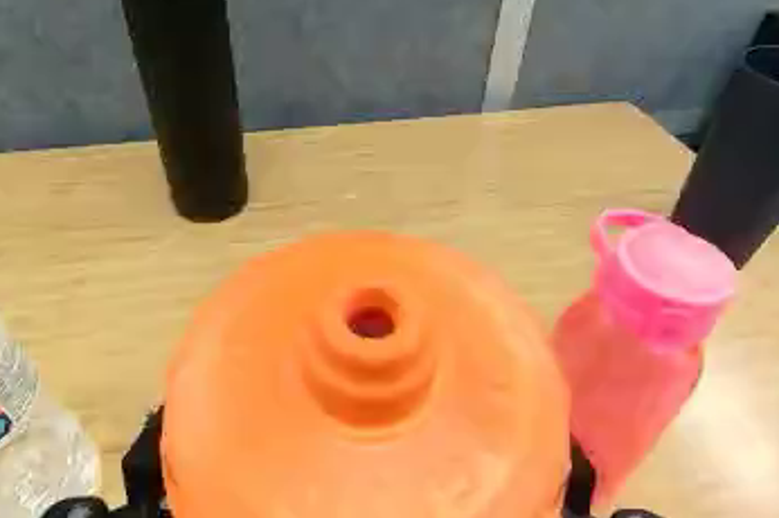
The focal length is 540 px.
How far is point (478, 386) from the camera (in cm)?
8.2
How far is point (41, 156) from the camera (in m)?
0.58
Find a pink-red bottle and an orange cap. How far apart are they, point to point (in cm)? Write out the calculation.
Pink-red bottle: at (631, 336), depth ≈ 21.5 cm
Orange cap: at (365, 420), depth ≈ 7.6 cm
Gap across the image ≈ 11.0 cm
Depth gap = 21.5 − 7.6 = 13.9 cm
Straight-line distance = √(gap across the image² + depth gap²) = √(11.0² + 13.9²) = 17.7 cm
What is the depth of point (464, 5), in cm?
61.1
